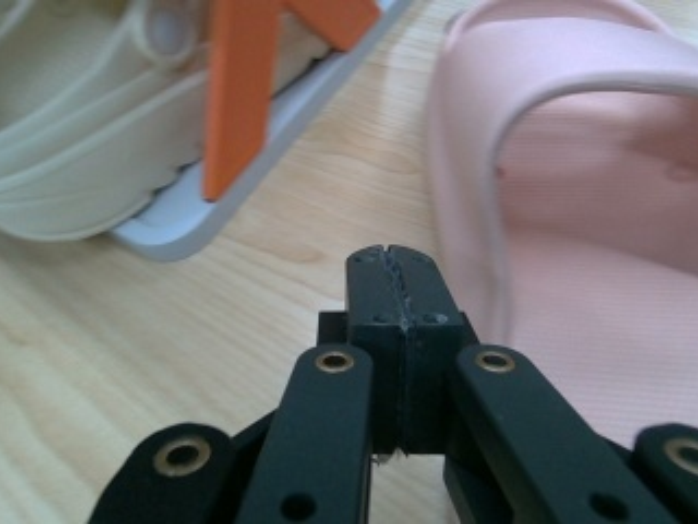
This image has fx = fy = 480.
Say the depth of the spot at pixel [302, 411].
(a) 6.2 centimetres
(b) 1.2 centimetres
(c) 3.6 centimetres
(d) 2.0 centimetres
a
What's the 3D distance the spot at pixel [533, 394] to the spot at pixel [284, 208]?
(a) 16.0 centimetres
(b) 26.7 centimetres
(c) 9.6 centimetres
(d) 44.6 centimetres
a
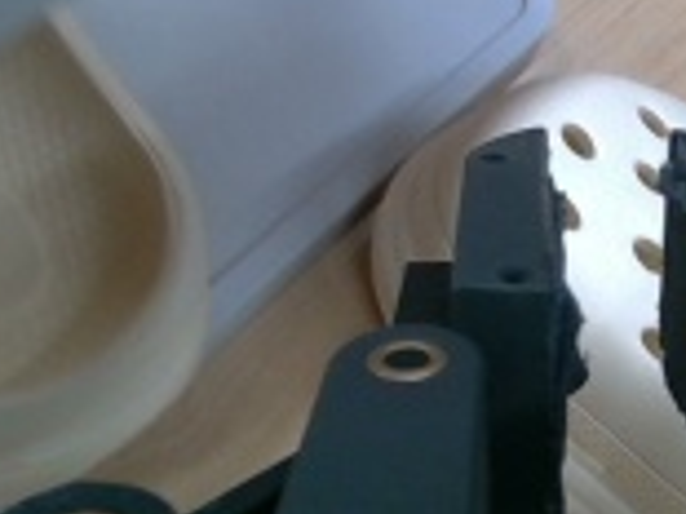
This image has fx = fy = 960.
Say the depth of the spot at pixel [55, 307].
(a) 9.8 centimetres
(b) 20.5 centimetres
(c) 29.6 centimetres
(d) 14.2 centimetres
b
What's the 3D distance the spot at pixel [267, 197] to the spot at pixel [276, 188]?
0.4 centimetres
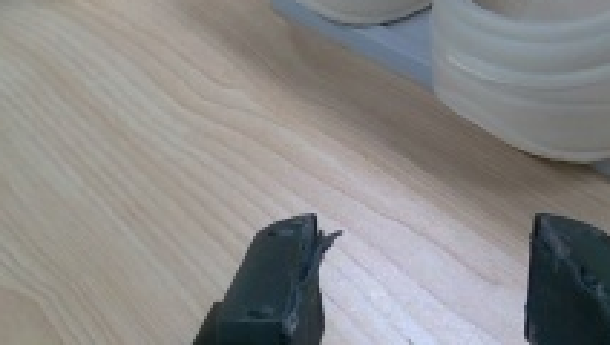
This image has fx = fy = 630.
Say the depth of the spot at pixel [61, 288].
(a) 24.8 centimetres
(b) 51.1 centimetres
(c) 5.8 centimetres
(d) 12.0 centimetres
a
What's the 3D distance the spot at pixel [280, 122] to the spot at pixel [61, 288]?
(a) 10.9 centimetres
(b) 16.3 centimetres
a
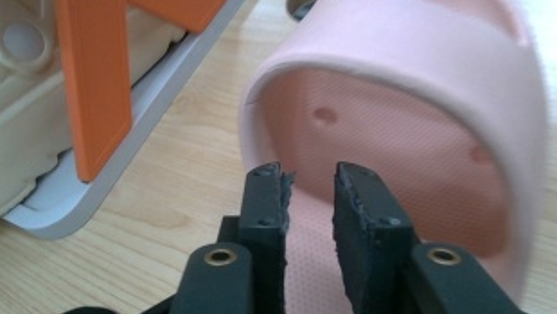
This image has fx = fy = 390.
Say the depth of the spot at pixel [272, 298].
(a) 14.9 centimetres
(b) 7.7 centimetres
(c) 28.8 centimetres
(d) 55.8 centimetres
b
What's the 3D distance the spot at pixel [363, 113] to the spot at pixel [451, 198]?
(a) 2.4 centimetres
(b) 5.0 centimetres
b
